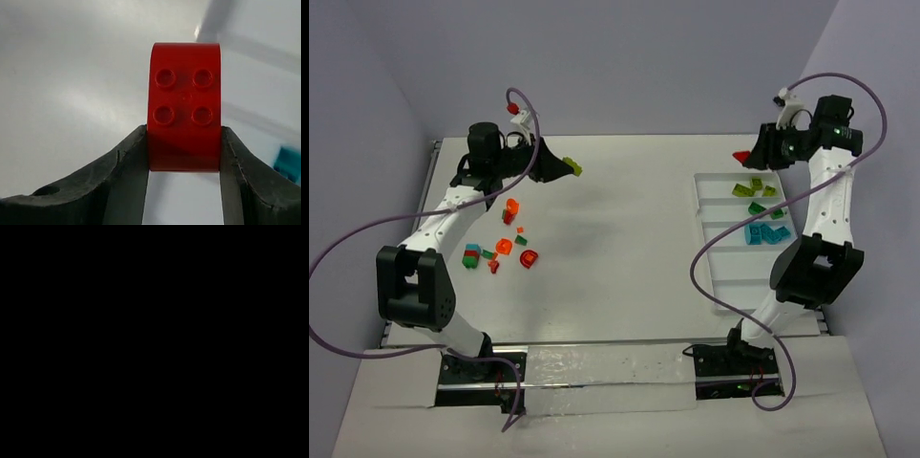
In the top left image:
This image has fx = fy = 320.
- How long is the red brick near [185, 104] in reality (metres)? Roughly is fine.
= 0.06
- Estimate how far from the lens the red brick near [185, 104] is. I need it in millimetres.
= 136
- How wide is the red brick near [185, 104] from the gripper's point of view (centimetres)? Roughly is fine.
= 3
